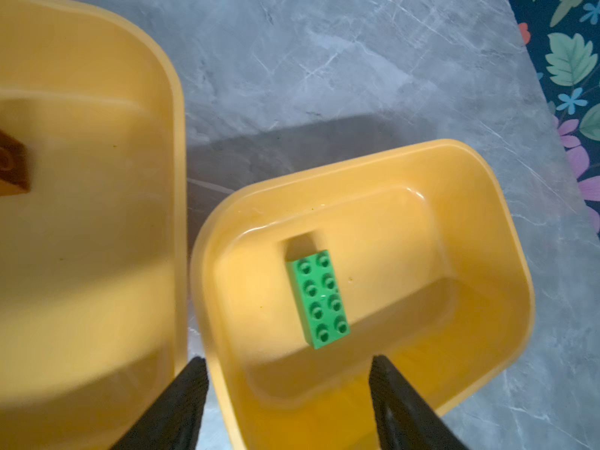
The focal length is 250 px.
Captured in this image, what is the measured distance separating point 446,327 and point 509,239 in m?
0.089

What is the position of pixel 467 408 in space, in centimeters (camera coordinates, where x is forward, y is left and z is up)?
(24.8, -16.4, -16.8)

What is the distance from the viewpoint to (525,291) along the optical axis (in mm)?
203

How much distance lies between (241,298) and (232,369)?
4.5 centimetres

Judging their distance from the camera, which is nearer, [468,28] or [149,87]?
[149,87]

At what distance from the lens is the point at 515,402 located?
0.882 ft

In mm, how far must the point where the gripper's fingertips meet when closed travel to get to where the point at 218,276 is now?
108

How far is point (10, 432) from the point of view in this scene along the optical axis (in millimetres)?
139

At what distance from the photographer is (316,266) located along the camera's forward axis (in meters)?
0.193

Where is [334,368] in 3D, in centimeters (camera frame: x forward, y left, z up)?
(20.5, -2.7, -11.0)

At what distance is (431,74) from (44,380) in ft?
1.409

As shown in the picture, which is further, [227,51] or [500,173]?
[500,173]

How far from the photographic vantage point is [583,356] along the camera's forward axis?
1.030ft

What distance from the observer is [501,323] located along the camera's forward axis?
0.208m

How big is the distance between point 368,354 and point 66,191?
25.6cm

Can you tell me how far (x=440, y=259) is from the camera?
25.8cm

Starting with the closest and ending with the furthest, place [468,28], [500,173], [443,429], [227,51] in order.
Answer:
1. [443,429]
2. [227,51]
3. [500,173]
4. [468,28]

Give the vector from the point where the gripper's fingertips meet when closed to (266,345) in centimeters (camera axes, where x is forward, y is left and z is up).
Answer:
(9.8, 2.3, -3.5)

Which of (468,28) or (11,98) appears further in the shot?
(468,28)

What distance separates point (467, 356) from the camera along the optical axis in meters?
0.197

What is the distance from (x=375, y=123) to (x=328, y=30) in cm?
10.3

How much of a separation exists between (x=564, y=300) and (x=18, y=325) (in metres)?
0.529

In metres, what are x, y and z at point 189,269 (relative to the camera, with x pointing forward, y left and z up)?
(0.127, 0.057, -0.021)

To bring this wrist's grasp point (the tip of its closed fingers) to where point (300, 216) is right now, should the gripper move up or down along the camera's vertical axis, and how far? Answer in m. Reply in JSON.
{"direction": "up", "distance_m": 0.059}

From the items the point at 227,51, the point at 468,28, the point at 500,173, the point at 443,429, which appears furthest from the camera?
the point at 468,28

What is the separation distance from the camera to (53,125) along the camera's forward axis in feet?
0.552

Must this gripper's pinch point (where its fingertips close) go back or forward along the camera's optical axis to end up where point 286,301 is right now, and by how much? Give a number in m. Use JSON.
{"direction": "forward", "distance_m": 0.108}
